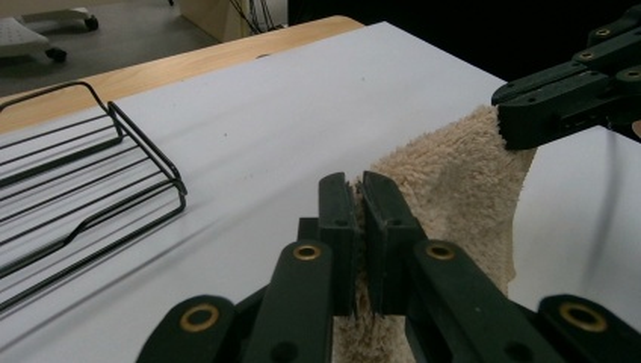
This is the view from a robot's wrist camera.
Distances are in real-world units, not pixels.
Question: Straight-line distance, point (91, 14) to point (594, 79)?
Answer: That's roughly 2.152 m.

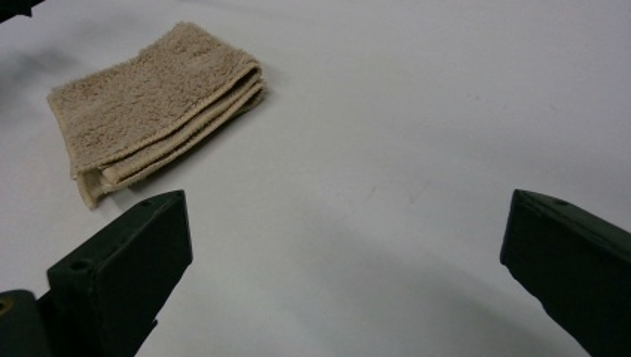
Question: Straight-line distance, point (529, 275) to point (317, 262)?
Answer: That's roughly 0.079 m.

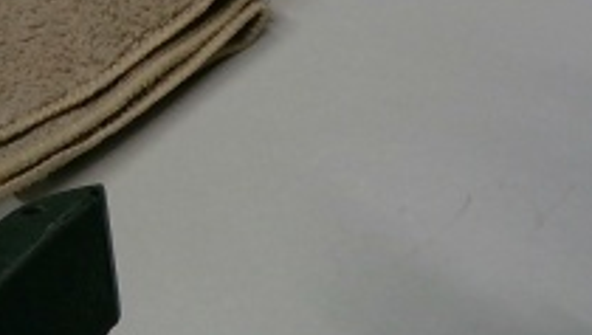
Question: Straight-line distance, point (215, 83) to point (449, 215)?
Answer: That's roughly 0.099 m.

